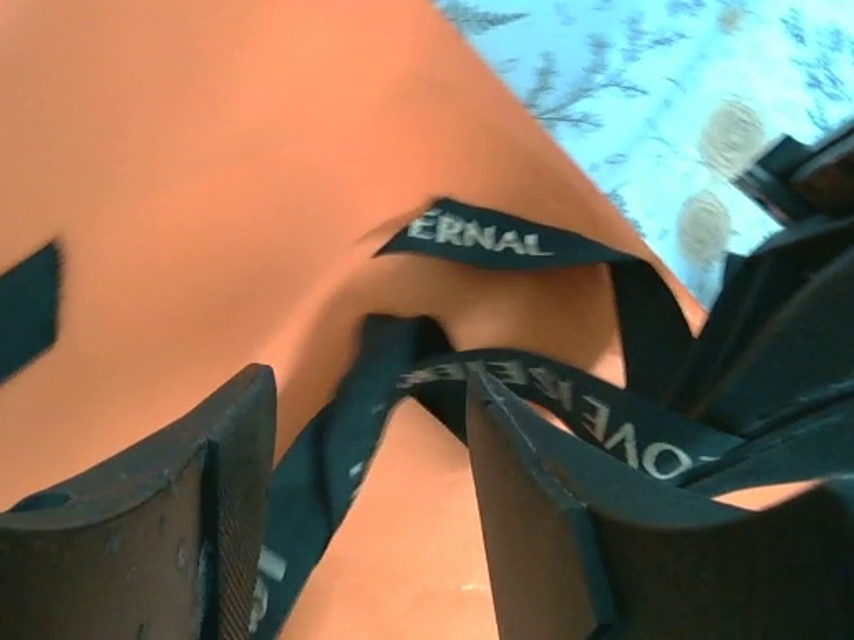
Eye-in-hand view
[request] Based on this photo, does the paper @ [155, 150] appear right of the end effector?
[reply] nope
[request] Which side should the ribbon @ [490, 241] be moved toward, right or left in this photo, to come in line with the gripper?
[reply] left
